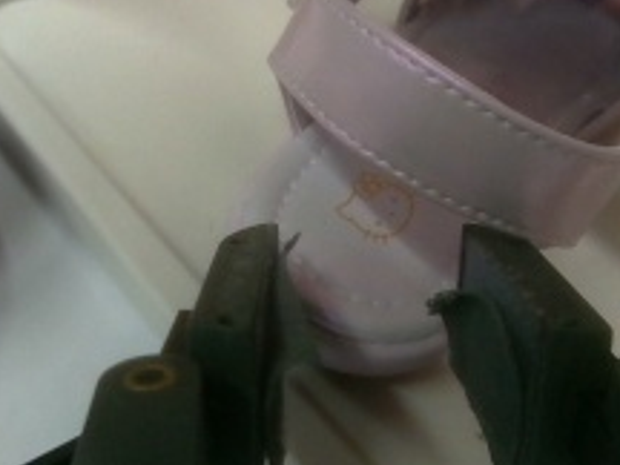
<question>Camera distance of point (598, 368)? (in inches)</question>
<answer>~2.8 inches</answer>
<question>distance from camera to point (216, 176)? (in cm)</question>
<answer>~14.6 centimeters</answer>
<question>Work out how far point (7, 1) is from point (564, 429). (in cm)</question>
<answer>~16.5 centimeters</answer>
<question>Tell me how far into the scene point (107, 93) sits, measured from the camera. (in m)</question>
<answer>~0.154 meters</answer>
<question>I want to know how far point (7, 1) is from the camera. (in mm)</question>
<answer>~163 millimeters</answer>
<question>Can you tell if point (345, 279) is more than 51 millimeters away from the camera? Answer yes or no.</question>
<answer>yes</answer>
